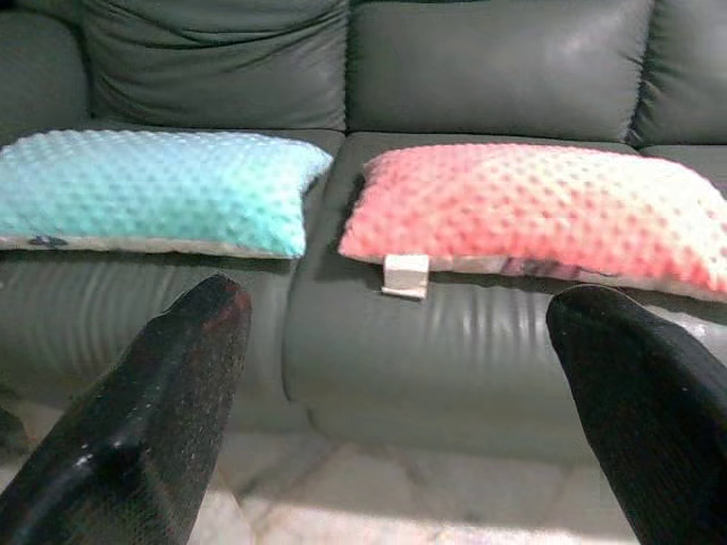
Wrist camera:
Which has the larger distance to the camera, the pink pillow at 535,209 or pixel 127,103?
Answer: pixel 127,103
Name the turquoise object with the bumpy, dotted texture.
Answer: It is a pillow.
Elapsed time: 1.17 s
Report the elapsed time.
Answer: 1.17 s
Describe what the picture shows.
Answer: Two black gripper fingers are in front of a dark grey couch that holds a turquoise pillow and a pinkish-red pillow, with a light-coloured floor below.
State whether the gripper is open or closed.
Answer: The gripper is open.
